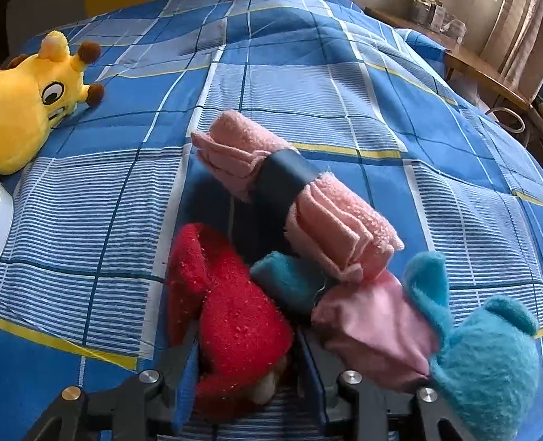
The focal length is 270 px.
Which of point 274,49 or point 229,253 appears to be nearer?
point 229,253

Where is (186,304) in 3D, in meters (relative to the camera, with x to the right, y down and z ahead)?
(-0.036, 0.035, 0.105)

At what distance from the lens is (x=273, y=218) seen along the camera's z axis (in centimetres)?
13.2

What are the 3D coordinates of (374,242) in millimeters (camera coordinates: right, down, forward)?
(41, 8, 101)

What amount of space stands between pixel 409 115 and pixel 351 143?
4.02 inches

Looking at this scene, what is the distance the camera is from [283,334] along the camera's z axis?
100 millimetres

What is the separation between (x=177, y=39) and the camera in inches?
13.66

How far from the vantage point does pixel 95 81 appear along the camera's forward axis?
10.38 inches

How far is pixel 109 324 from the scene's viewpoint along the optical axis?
0.11 m

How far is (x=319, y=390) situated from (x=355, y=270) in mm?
49

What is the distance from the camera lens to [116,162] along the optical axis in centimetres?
17.7

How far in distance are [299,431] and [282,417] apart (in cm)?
1.1

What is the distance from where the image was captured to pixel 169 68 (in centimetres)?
28.4

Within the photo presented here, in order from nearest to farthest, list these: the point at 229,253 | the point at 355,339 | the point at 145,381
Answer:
the point at 145,381 < the point at 355,339 < the point at 229,253

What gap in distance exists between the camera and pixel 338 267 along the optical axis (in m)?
0.10

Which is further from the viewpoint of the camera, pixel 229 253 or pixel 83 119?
pixel 83 119

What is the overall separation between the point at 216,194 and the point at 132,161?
0.252ft

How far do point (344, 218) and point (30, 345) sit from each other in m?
0.18

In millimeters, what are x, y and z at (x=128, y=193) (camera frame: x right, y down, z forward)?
(-95, -21, 161)

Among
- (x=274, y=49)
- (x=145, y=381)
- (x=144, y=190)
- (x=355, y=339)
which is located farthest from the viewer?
(x=274, y=49)

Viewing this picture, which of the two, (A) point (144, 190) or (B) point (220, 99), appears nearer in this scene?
(A) point (144, 190)

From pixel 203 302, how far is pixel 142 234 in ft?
0.22

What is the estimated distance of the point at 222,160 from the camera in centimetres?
13.6
